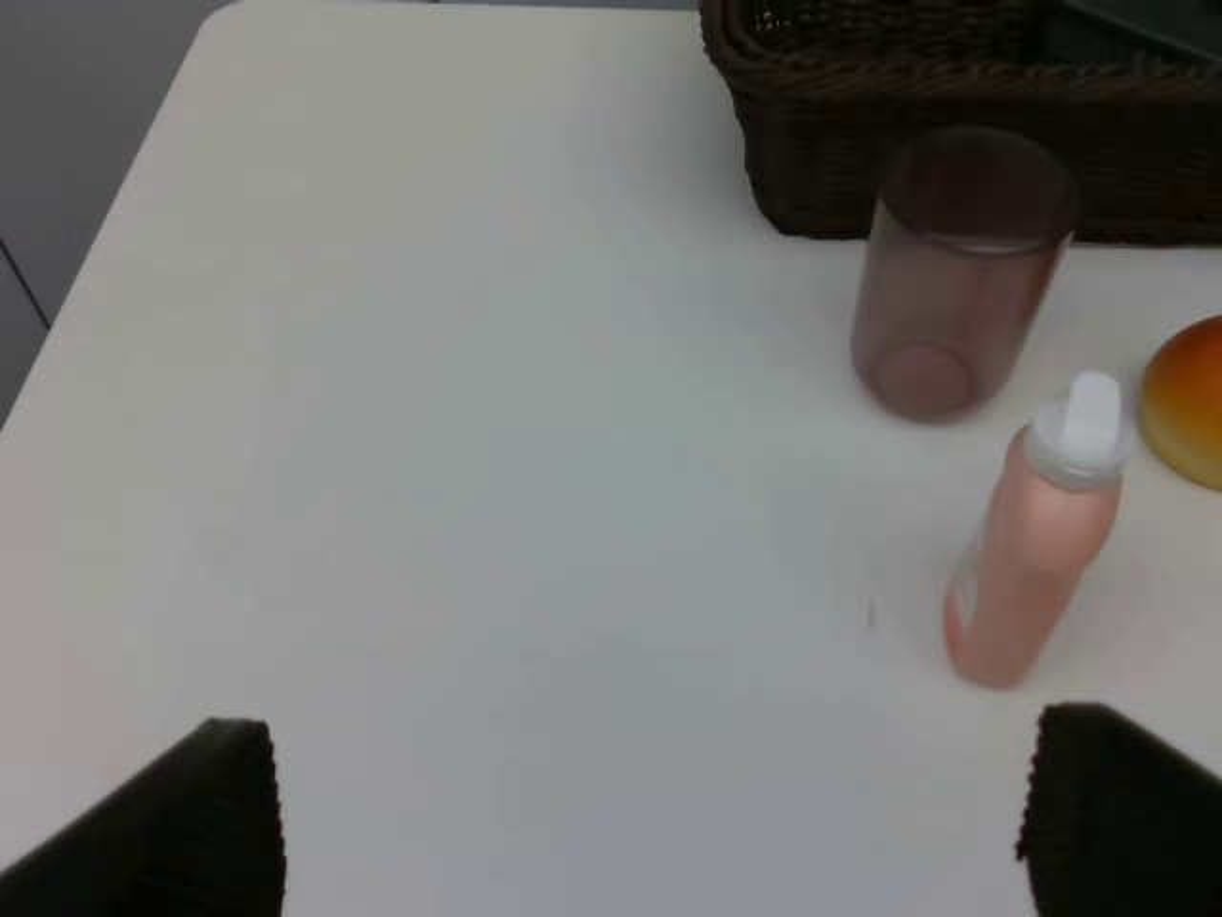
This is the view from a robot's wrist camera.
The dark brown basket at x=833, y=81 won't move. To reach it, does the pink bottle at x=1054, y=505 go up or down in the image?
[a] up [b] down
a
Please say whether the pink bottle at x=1054, y=505 appears left or right of the dark brown basket at x=833, y=81 in the photo.
[a] right [b] left
a
With an aperture of 2.5 cm, is the gripper too narrow for the cup at x=978, y=209?
[a] No [b] Yes
b
Is the pink bottle at x=1054, y=505 less than 7 cm wide from edge to edge?
[a] No [b] Yes
b
To get the cup at x=978, y=209 to the pink bottle at x=1054, y=505, which way does it have to go in the frame: down or up?
[a] down [b] up
a
